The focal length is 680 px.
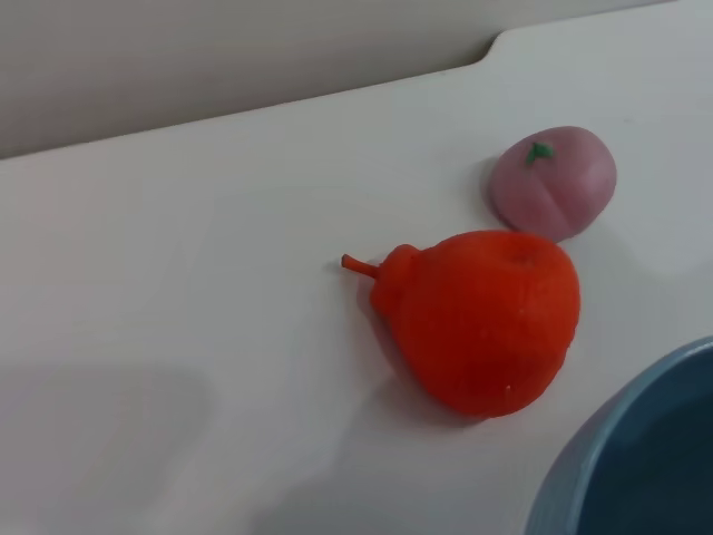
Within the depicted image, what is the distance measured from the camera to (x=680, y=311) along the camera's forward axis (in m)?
0.386

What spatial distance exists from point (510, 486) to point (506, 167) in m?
0.174

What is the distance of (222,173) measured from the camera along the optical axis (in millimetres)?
336

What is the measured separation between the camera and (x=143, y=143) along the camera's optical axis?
33.1 cm

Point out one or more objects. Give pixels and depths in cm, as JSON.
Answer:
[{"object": "red fruit", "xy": [481, 320], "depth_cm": 26.3}]

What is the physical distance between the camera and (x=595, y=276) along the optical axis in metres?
0.380

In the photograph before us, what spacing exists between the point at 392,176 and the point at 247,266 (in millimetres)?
107

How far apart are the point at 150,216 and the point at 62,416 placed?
99 mm

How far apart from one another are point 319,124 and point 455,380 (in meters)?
0.177

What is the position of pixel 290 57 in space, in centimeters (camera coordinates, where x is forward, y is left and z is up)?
(37.8, 3.3, 11.8)

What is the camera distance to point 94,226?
29.7 centimetres

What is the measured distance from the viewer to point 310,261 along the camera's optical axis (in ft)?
1.061

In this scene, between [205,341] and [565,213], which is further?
[565,213]

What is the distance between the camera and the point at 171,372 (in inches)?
10.66

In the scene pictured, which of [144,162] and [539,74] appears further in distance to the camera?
[539,74]

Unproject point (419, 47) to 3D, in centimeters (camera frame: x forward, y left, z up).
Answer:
(43.7, -4.5, 14.3)

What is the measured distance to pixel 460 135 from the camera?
1.352 feet

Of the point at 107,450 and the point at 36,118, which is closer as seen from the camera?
the point at 107,450
